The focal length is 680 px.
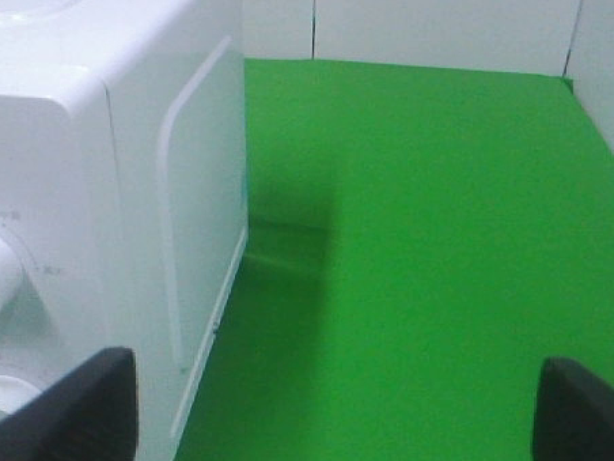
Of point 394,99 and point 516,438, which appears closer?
point 516,438

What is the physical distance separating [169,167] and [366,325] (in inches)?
8.99

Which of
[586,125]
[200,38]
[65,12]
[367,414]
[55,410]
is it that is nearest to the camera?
[55,410]

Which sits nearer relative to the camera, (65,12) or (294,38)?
(65,12)

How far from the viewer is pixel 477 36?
86.2cm

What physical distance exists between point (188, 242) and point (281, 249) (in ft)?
0.66

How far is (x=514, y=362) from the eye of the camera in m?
0.47

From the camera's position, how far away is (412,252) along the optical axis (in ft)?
1.89

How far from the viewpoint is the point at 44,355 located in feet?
0.93

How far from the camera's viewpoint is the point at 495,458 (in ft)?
1.35

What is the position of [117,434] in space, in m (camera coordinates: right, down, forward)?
(-0.029, 0.031, 0.106)

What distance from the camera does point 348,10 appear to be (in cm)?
85.8

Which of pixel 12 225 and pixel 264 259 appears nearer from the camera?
pixel 12 225

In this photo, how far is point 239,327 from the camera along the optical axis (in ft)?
1.64

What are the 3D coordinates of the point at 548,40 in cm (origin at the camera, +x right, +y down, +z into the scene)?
(30.7, -24.3, 85.4)

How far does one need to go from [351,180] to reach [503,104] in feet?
0.93

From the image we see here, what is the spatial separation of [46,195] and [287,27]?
26.77 inches

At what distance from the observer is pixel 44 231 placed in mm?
253

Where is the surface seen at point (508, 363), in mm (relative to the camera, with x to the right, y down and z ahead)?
(142, 94, 473)

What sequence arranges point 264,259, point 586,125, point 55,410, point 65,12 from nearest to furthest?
point 55,410, point 65,12, point 264,259, point 586,125

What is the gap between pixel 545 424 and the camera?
0.12 meters

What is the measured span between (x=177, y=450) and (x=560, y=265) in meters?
0.34

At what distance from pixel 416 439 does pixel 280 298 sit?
15.8cm
